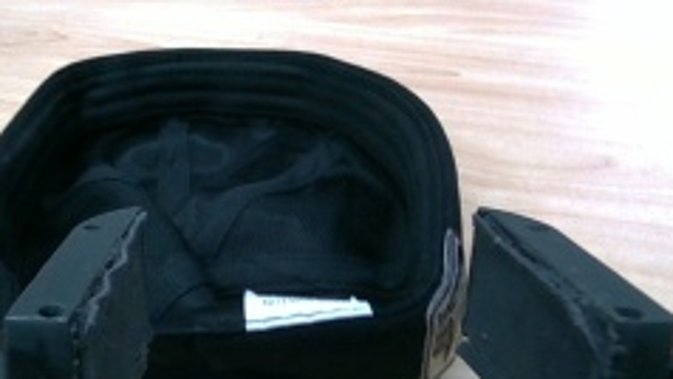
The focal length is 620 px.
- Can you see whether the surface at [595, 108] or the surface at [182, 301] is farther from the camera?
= surface at [595, 108]
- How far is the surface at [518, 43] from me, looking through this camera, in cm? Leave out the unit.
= 37.9
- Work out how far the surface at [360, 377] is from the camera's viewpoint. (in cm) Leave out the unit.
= 16.2
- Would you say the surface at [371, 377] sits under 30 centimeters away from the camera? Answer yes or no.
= yes
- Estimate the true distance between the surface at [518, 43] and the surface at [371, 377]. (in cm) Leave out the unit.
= 27.2
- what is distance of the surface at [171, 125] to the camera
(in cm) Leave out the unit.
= 29.8
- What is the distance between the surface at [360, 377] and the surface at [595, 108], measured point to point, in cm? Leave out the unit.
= 22.6
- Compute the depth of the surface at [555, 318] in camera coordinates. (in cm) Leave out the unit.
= 8.0
